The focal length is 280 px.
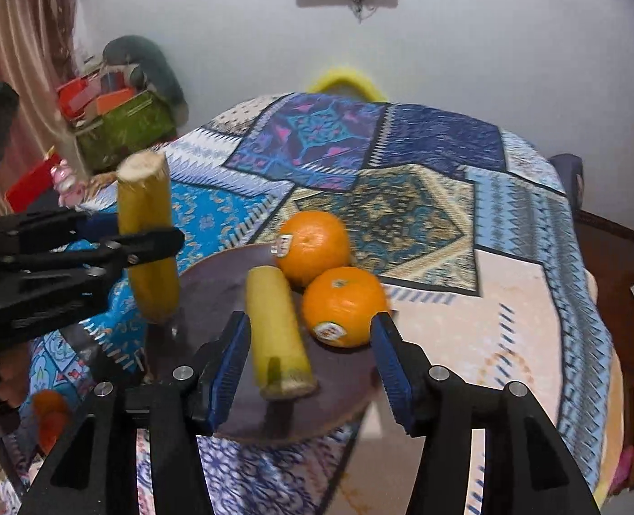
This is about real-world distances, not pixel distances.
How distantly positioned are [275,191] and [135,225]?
23.3cm

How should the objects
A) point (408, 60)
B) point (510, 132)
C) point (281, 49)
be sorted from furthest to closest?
point (281, 49)
point (408, 60)
point (510, 132)

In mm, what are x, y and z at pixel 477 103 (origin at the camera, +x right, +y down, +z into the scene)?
(680, -641, 904)

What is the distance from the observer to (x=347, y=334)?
0.177 metres

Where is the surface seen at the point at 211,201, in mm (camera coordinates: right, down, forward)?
(-139, -74, 348)

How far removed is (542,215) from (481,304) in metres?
0.191

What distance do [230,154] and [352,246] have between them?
0.834 ft

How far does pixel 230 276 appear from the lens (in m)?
0.249

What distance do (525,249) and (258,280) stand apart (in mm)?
296

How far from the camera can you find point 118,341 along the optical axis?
0.662 ft

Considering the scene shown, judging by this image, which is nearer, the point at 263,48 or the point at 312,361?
the point at 312,361

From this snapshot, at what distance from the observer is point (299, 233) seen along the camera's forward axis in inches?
8.91

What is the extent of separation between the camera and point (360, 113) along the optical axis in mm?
450

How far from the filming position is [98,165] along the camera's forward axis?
1.137m

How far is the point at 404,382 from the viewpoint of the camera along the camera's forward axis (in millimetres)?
78

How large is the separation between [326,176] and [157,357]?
12.06 inches

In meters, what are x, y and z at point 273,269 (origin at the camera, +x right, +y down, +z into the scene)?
(-0.035, 0.010, 0.227)

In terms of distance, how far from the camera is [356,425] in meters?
0.162

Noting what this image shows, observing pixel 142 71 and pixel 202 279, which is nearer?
pixel 202 279

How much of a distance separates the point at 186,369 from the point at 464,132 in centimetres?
46.4

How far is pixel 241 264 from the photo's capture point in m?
0.258

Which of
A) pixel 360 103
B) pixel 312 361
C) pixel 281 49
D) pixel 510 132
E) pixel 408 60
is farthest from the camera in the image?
pixel 281 49

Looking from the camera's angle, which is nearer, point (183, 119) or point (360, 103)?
point (360, 103)
